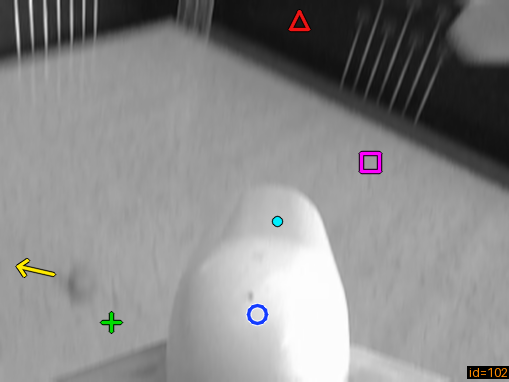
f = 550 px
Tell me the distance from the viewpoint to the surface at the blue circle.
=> 2.2 inches
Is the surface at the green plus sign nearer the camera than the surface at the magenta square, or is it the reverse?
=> the surface at the green plus sign
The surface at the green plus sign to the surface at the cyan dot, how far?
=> 11.9 inches
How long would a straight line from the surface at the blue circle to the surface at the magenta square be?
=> 20.6 inches
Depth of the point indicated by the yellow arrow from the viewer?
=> 14.5 inches
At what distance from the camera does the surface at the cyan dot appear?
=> 2.8 inches
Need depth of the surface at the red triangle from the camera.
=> 28.4 inches
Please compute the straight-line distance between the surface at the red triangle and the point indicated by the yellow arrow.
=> 19.7 inches
